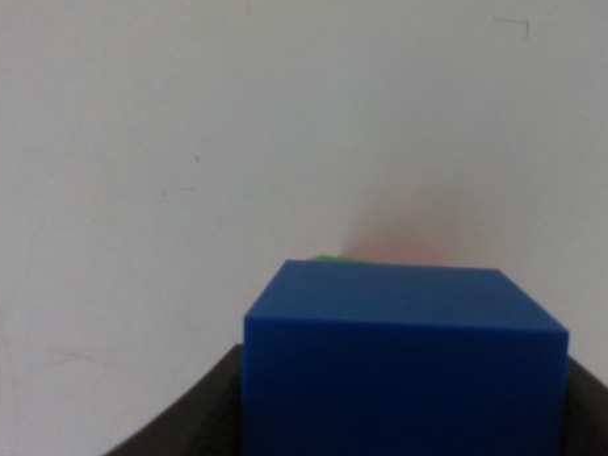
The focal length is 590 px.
Q: In the picture from the camera on the wrist, what's the up/down difference between the blue cube at pixel [405, 363] and the gripper's direction line, in inches?
A: up 0.6 inches
